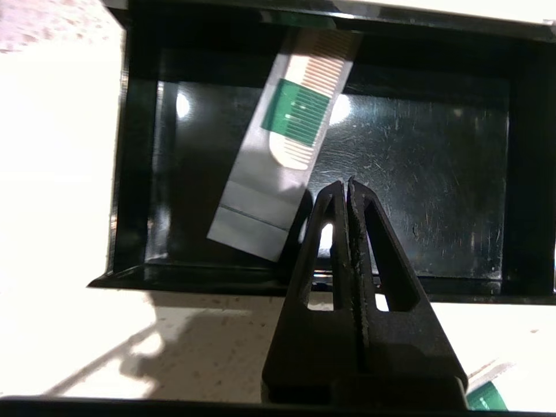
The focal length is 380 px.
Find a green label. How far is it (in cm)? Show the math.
Pixel: (294, 116)
Edge pixels: (271, 102), (321, 122)
Size in the image = sqrt((321 - 271)^2 + (122 - 102)^2) = 54 px
True size ≈ 2.9 cm
Distance from the camera = focal length * true size / size in the image = 380 * 2.9 / 54 = 20.4 cm
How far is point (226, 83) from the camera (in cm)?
20.0
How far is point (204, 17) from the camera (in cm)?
16.7
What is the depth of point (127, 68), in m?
0.167
